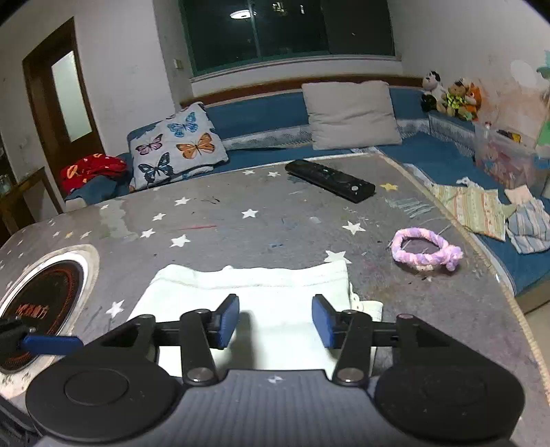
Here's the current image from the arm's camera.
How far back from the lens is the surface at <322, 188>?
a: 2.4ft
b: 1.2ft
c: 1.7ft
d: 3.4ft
b
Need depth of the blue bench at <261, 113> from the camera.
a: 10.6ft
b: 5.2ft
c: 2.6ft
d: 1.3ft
b
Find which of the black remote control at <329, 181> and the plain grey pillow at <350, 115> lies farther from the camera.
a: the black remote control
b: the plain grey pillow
b
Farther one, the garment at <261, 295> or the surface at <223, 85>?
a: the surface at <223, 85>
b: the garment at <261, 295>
a
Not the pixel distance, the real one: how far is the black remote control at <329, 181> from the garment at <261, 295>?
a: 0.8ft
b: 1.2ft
a
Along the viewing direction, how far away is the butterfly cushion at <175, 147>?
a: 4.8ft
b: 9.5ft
a
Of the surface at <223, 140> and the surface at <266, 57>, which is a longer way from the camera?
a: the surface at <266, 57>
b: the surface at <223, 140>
a
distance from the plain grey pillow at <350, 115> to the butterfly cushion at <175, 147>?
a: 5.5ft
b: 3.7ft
b
